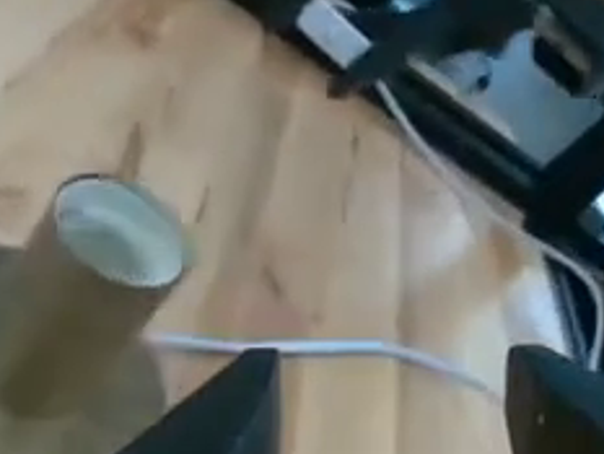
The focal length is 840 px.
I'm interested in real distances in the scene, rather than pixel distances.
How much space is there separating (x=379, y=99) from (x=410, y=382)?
298 mm

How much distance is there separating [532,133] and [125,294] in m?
0.531

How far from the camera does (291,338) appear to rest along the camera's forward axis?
1.236 feet

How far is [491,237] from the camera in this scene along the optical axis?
1.995 feet

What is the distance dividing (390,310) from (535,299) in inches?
6.84

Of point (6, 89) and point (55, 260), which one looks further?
point (6, 89)

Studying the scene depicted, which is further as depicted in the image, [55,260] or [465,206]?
[465,206]

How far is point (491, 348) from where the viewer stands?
1.602 feet

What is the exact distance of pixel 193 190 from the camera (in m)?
0.411

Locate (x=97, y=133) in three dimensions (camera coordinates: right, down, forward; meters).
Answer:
(-0.096, -0.043, 0.394)

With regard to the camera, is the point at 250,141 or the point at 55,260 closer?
the point at 55,260

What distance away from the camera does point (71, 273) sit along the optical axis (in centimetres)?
22.5

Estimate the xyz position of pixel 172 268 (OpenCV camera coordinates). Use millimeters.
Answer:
(-37, 12, 241)

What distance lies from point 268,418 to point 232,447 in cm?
1.7

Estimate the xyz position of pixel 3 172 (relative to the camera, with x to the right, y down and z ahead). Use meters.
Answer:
(-0.119, -0.022, 0.336)

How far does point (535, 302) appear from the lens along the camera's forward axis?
57.6 centimetres

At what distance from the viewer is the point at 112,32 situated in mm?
472

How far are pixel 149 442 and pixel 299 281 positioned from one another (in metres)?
0.338

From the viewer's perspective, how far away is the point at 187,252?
0.249 metres

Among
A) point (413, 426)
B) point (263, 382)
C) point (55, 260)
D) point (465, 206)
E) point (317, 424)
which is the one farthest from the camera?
point (465, 206)

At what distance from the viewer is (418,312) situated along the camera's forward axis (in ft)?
1.525

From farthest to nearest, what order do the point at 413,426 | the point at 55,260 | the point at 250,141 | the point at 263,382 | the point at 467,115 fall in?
the point at 467,115, the point at 250,141, the point at 413,426, the point at 55,260, the point at 263,382

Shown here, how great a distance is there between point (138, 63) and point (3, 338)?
25.3 centimetres
